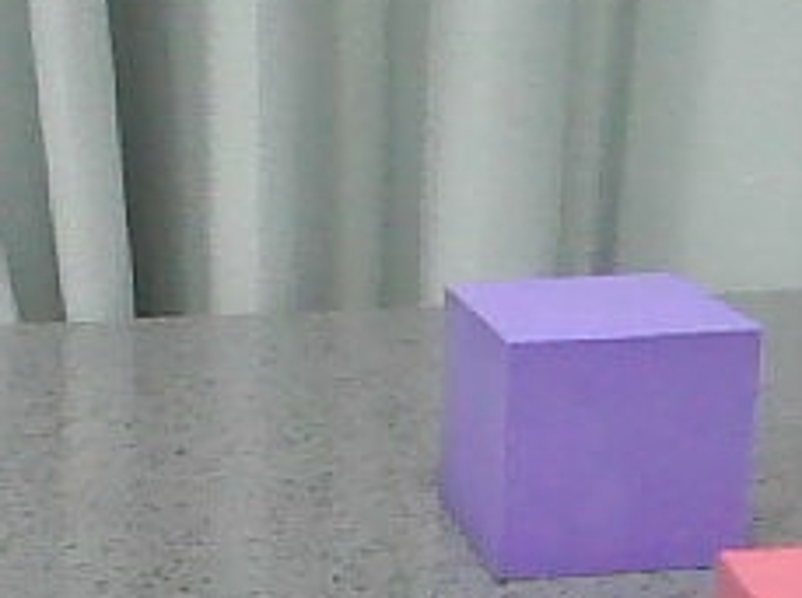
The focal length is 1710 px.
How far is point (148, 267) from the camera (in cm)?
67.4
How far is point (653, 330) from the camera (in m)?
0.395
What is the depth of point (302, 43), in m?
0.641
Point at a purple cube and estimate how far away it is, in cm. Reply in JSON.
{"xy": [597, 389], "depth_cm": 39.7}
